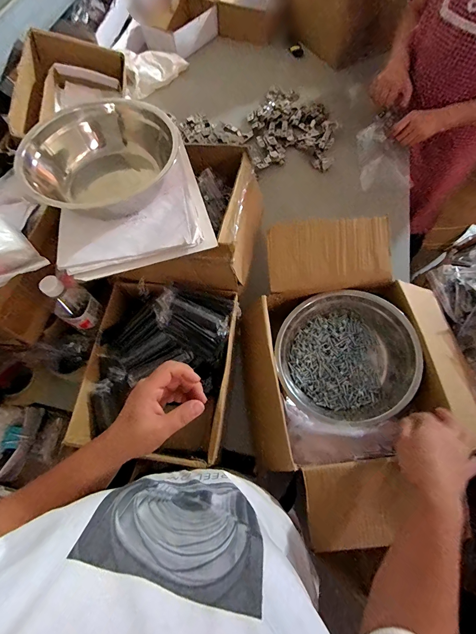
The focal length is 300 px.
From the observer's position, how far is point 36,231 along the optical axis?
0.527m

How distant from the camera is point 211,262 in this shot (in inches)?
20.11

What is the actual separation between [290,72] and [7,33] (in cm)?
86.8

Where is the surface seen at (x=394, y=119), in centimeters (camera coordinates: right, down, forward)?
(43.0, -54.3, 83.2)

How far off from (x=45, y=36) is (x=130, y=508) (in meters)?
0.958

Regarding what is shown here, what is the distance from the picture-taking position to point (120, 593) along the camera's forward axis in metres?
0.220

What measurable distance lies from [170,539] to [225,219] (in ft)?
1.456

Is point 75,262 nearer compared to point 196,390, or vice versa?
point 196,390

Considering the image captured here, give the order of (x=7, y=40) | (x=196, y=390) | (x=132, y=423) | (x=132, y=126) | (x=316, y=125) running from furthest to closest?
(x=316, y=125) → (x=7, y=40) → (x=132, y=126) → (x=196, y=390) → (x=132, y=423)

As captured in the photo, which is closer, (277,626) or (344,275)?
(277,626)

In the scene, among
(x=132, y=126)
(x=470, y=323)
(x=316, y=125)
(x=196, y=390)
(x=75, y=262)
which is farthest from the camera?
(x=316, y=125)

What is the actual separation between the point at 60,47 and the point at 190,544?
997 mm

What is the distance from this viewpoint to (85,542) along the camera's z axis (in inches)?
10.00

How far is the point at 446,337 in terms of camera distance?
56.6cm

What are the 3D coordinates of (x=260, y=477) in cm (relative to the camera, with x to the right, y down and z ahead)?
(4.0, 28.0, 52.7)

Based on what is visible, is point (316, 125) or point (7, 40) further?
point (316, 125)

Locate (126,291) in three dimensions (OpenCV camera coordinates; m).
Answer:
(-0.219, -0.050, 0.596)

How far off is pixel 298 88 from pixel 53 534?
1.351 m

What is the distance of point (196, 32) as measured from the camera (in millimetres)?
1078

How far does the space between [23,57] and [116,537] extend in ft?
3.100

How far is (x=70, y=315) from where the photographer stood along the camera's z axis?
54.6 centimetres

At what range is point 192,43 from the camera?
3.560 ft

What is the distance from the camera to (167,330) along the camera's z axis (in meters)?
0.580
